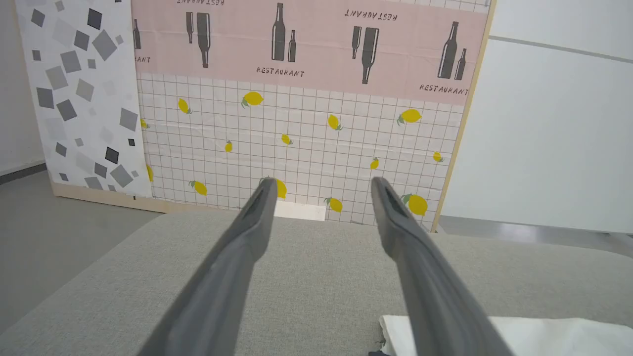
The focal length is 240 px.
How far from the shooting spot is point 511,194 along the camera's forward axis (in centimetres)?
112.8

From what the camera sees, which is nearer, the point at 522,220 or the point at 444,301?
the point at 444,301

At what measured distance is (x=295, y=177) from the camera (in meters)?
1.02

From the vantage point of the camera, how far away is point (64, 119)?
1.02 meters

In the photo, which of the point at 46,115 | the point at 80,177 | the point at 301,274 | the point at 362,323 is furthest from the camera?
the point at 80,177

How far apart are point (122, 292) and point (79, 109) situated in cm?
108.8

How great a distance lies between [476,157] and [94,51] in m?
1.65

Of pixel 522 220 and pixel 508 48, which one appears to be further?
pixel 522 220

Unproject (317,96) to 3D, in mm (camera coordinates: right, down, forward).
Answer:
(11, -273, 908)

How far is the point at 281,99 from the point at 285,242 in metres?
0.63

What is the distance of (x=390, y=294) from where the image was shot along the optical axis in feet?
1.12

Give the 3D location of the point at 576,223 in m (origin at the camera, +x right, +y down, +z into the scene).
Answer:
(1.311, 0.268, 1.146)

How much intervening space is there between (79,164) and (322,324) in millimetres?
1384

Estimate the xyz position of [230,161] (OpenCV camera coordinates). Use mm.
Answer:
(-354, -33, 1028)

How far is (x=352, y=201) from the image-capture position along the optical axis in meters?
1.04

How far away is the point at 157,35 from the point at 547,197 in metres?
1.82

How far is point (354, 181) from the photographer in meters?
1.00

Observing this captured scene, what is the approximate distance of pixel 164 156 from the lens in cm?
104.6

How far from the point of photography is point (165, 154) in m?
1.04

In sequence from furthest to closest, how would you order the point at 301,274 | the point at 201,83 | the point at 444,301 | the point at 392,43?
the point at 201,83
the point at 392,43
the point at 301,274
the point at 444,301

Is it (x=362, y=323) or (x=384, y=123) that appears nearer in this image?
(x=362, y=323)

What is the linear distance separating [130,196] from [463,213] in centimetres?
160.2

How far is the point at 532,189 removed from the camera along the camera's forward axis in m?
1.11
